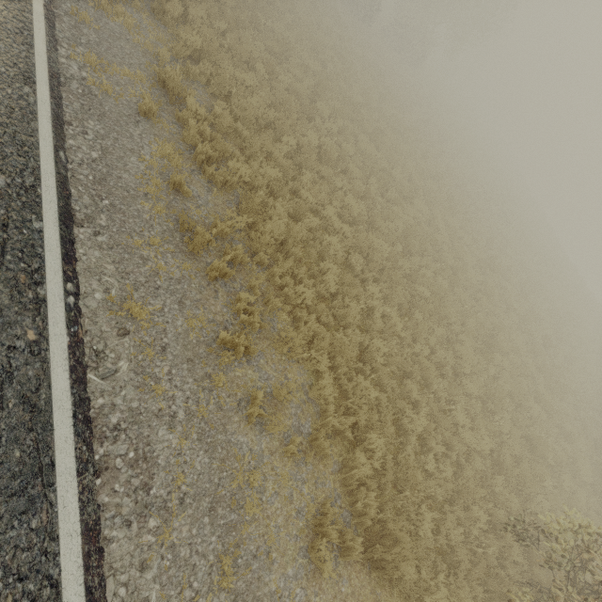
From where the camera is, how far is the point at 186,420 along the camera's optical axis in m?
4.20

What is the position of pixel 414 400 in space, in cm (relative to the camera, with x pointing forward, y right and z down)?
(712, 268, 235)

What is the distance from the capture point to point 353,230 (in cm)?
898

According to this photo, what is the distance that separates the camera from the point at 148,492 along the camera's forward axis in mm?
3592

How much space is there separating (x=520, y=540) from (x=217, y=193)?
975cm

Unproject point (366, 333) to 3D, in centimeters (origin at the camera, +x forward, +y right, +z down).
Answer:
(772, 168, 83)

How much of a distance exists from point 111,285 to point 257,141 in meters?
5.59

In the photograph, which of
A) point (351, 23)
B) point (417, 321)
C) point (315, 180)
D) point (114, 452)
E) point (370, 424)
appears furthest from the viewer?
point (351, 23)

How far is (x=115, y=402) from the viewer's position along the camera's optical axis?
3807 millimetres

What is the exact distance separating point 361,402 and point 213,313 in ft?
10.9

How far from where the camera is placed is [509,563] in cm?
644

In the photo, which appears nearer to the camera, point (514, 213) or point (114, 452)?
point (114, 452)

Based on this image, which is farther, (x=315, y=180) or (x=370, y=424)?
(x=315, y=180)

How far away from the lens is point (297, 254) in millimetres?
7191

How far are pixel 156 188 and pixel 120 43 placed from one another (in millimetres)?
4471

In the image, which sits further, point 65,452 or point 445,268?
point 445,268

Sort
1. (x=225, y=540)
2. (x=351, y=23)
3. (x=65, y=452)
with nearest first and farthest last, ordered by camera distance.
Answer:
(x=65, y=452)
(x=225, y=540)
(x=351, y=23)

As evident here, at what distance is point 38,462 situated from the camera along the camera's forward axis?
10.1ft

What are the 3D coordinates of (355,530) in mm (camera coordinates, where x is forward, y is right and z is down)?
(4961, 891, 3775)

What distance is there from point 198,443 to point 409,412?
490cm

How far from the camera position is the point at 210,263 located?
5.68 metres
